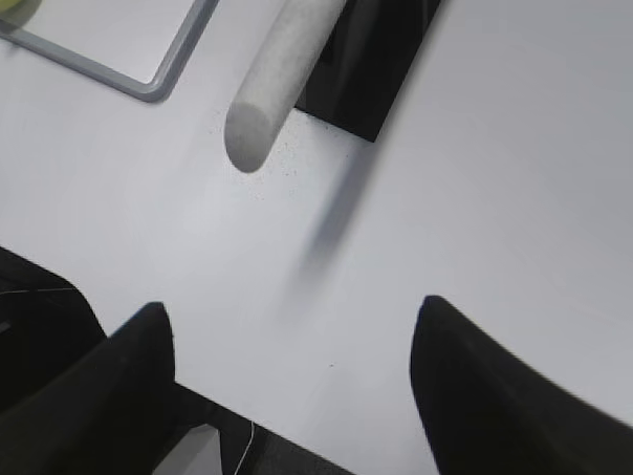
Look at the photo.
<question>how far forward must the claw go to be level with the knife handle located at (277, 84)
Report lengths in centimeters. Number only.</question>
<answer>8.7</answer>
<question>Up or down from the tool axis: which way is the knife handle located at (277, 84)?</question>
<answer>up</answer>
